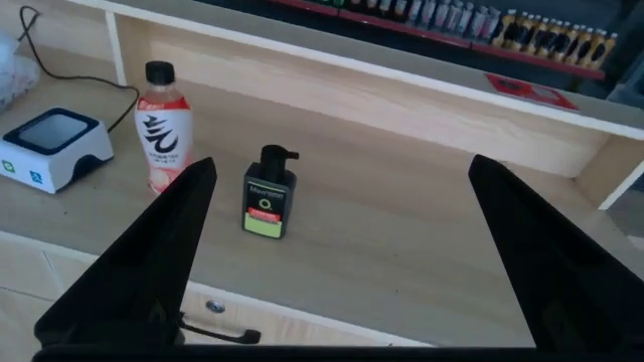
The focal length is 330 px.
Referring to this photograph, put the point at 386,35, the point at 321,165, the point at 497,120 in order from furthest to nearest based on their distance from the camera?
the point at 386,35 > the point at 497,120 > the point at 321,165

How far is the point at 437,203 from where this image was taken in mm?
617

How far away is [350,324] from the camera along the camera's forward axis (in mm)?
406

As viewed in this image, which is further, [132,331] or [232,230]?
[232,230]

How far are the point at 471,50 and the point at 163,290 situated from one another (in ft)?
7.567

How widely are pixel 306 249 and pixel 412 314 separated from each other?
0.164 m

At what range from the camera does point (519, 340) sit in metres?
0.433

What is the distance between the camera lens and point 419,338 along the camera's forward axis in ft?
1.339

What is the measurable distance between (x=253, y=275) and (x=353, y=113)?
18.77 inches

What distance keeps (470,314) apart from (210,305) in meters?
0.343

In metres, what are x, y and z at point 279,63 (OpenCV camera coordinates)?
(-0.095, -0.261, 0.733)

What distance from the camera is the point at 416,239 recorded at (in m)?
0.536

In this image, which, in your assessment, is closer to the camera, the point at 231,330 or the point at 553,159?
the point at 231,330

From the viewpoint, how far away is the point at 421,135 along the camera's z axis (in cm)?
78.6

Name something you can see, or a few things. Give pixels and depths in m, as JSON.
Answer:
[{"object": "pump bottle", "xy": [268, 196], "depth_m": 0.423}, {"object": "scanner", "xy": [50, 146], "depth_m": 0.448}, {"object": "drink bottle", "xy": [164, 126], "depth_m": 0.371}]

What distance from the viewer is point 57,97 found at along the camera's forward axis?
2.095 feet

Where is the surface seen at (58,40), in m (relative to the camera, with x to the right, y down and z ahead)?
(-0.616, -0.331, 0.777)

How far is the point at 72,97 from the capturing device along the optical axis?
2.123 feet
